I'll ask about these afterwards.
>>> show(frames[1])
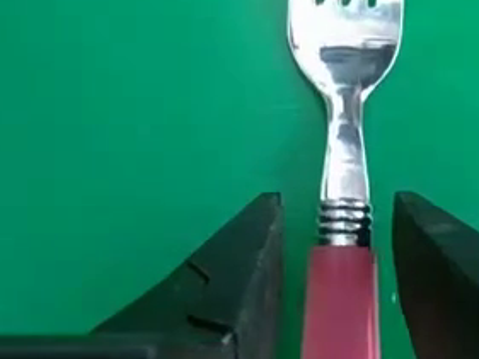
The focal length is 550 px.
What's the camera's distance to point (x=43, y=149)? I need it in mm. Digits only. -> 125
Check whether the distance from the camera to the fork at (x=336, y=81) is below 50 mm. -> no
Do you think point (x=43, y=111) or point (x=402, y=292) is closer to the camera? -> point (x=402, y=292)
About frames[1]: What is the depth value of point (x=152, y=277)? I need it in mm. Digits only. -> 117
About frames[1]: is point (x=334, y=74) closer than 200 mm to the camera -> yes
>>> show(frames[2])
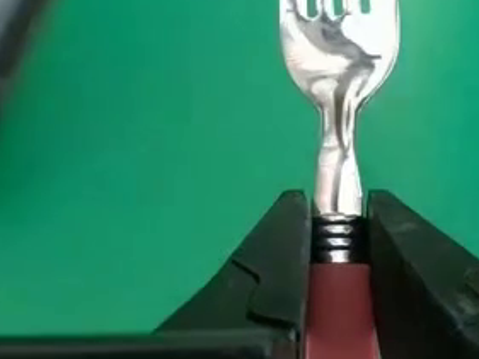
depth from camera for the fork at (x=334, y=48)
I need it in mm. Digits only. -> 103
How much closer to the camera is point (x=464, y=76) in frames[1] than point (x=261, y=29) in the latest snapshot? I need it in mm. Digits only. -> 90
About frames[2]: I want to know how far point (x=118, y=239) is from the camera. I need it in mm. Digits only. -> 198
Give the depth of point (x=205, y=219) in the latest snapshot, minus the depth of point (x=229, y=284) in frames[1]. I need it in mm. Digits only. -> 124
